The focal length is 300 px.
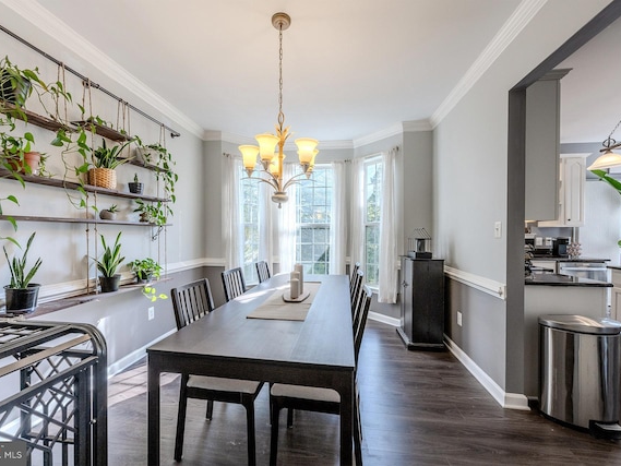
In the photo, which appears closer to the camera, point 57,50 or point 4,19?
point 4,19

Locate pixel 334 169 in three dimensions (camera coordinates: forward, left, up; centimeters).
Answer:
(454, -35, 95)

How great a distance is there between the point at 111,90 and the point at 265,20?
1545mm

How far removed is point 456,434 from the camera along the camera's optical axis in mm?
1929

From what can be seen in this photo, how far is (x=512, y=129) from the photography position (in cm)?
222

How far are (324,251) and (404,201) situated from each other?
1.40 m

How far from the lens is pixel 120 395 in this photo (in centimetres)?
226

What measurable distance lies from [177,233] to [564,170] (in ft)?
18.7

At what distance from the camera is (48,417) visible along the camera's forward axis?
0.59 m

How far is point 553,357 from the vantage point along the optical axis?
2102 mm

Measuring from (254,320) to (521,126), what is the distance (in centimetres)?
230

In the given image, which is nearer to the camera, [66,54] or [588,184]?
[66,54]

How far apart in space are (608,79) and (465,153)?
4.37 feet

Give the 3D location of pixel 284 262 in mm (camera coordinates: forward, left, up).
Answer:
(4578, 408, -452)

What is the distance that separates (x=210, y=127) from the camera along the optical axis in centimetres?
408

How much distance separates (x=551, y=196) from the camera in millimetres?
2351

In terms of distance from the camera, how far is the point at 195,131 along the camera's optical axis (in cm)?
399

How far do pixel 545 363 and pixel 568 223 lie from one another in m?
3.65

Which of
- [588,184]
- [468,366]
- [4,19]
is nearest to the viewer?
[4,19]

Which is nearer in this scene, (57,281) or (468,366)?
(57,281)

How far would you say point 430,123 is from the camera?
12.6 ft

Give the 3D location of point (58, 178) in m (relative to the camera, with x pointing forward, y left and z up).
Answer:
(2.07, 1.79, 0.39)

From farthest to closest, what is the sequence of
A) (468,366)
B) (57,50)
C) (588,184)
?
(588,184) → (468,366) → (57,50)
